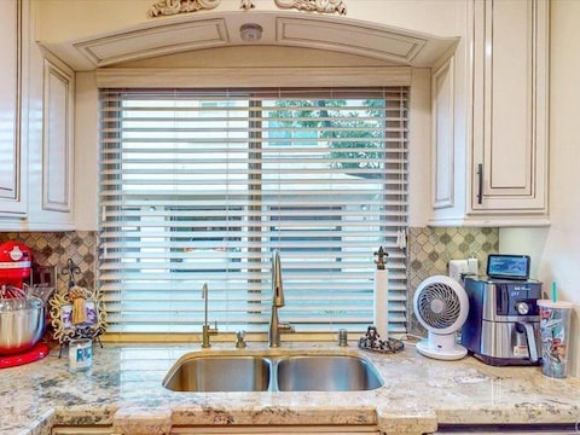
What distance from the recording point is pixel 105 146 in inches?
71.9

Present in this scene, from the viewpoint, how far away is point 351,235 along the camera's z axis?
1883 mm

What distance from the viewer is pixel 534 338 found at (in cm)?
155

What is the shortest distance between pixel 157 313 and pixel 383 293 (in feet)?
3.34

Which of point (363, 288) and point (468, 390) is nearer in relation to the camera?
point (468, 390)

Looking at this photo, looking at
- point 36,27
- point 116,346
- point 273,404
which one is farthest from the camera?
point 116,346

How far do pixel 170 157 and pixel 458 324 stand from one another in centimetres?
140

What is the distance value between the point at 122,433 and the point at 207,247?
2.92ft

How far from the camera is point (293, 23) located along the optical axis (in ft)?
5.27

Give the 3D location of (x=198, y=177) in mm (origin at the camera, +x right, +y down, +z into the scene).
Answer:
(-428, -189, 1849)

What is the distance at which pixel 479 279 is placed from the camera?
5.41 ft

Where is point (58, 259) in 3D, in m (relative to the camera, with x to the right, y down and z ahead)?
(-1.06, 0.19, 1.75)

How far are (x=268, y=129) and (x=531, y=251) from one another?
120cm

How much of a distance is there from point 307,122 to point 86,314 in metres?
1.29

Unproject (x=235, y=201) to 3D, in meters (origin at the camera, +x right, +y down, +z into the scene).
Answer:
(-0.26, -0.08, 1.85)

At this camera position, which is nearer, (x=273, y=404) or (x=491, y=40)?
(x=273, y=404)

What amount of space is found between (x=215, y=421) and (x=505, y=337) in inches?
43.0

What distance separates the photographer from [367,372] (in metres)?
1.63

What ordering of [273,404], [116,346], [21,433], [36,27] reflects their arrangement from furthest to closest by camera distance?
[116,346]
[36,27]
[273,404]
[21,433]

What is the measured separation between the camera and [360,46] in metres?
1.76

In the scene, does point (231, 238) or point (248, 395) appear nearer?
point (248, 395)

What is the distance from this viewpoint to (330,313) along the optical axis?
1.89 m

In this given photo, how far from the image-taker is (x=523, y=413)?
4.03 feet
